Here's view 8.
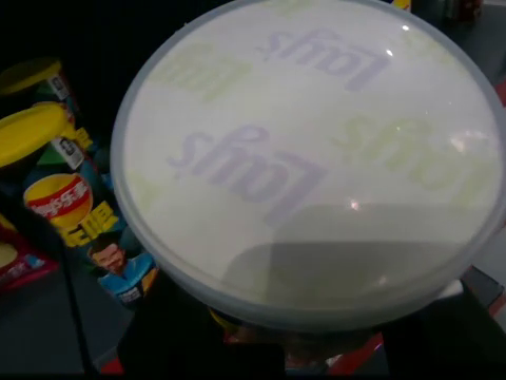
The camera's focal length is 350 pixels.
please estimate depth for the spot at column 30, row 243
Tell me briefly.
Depth: 45.6cm.
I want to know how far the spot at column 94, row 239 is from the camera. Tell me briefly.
Roughly 27.5cm.
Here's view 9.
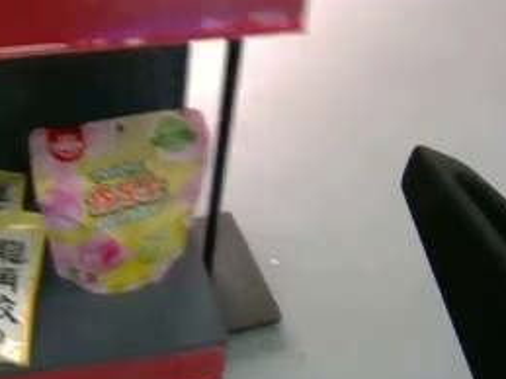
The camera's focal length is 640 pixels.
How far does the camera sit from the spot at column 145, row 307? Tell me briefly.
About 69.1cm from the camera.
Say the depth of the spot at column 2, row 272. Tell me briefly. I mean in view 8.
41.6cm, roughly.
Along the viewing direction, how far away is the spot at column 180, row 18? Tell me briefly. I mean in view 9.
36.2cm.
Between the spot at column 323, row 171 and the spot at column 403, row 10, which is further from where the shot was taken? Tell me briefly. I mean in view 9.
The spot at column 403, row 10 is the more distant one.
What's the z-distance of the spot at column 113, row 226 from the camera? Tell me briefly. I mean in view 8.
Maybe 28.1cm.
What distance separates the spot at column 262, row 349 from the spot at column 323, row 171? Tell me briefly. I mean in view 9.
approx 55.0cm
